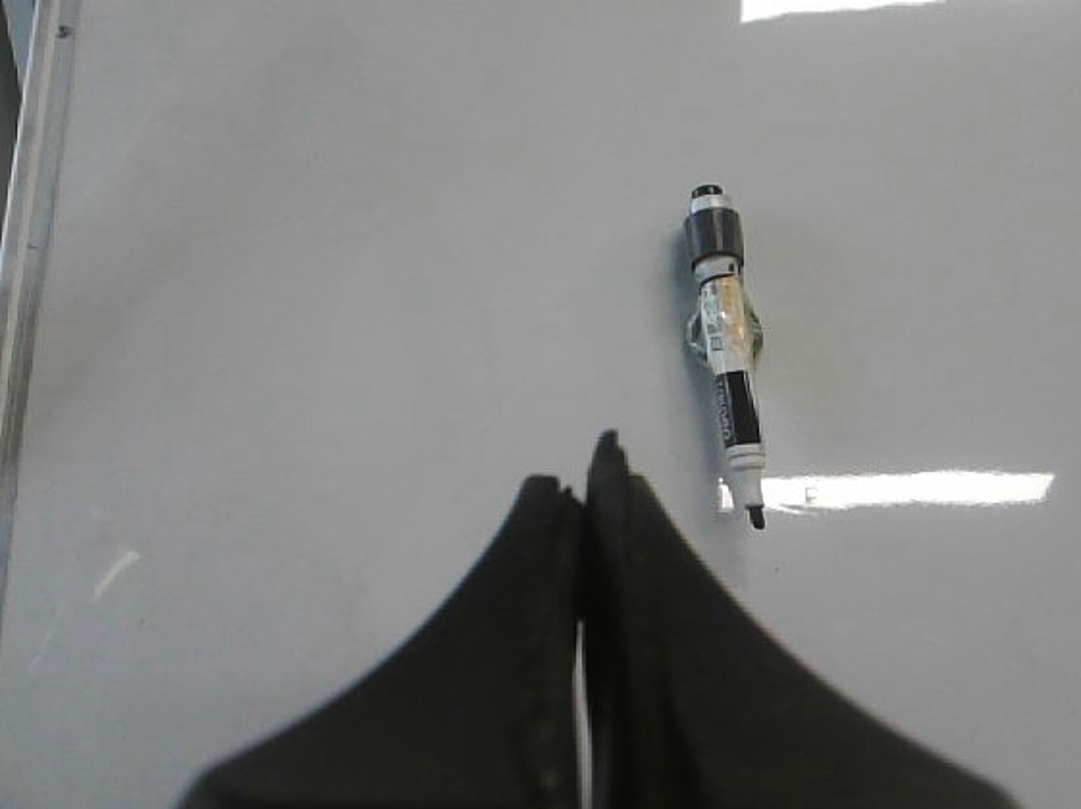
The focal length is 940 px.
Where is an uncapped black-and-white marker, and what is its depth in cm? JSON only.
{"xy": [727, 351], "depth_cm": 36.3}
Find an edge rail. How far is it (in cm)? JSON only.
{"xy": [27, 235], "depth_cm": 41.5}
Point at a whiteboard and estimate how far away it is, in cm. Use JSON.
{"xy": [320, 255], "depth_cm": 41.0}
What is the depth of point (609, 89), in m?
0.421
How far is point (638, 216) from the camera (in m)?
0.406
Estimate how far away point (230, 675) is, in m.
0.369
